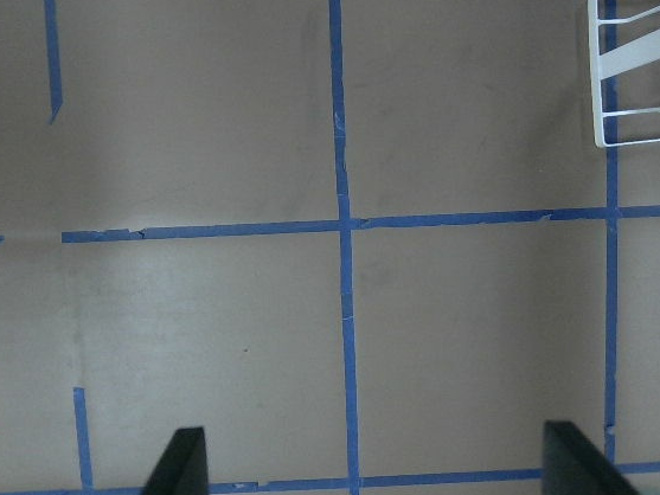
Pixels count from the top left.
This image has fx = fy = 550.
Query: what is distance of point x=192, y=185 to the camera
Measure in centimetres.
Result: Roughly 48.5 centimetres.
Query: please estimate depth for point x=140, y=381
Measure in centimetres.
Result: Roughly 50.4 centimetres.
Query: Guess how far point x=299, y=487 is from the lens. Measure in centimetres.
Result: Roughly 51.7 centimetres.
